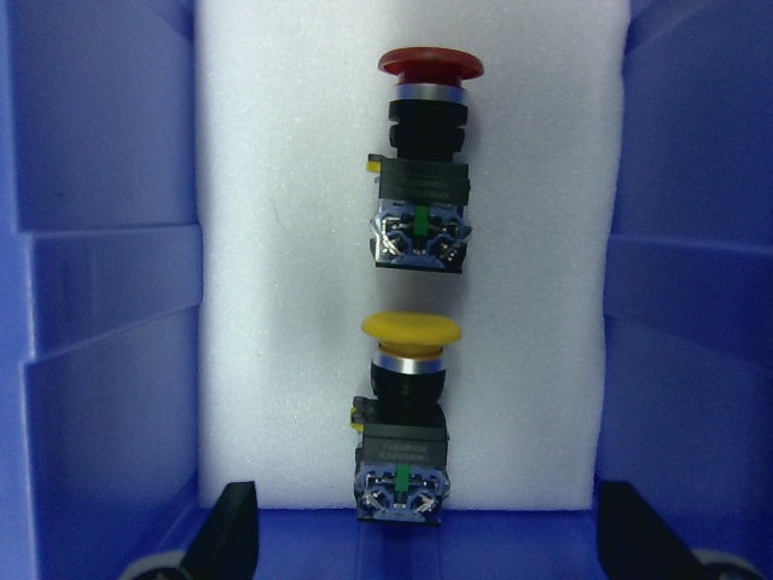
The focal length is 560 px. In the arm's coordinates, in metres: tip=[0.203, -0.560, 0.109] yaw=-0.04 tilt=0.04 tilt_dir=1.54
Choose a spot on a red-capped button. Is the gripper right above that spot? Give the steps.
Red-capped button: at (433, 65)
Where the gripper would land: (423, 433)
Offset right in the image ~ 0.005 m
Offset up in the image ~ 0.133 m
Image right, in the arm's axes = (cos(yaw), sin(yaw)) = (cos(-0.04), sin(-0.04)) = (0.999, -0.040)
Image up, in the arm's axes = (-sin(yaw), cos(yaw)) = (0.040, 0.999)
Move = offset right * image right + offset up * image up = 0.005 * (0.999, -0.040) + 0.133 * (0.040, 0.999) = (0.010, 0.133) m
Goal = tip + move = (0.203, -0.560) + (0.010, 0.133) = (0.213, -0.427) m
Distance to move = sqrt(0.010**2 + 0.133**2) = 0.133 m
Lined up (within 0.02 m)? 0.133 >= 0.02, so no
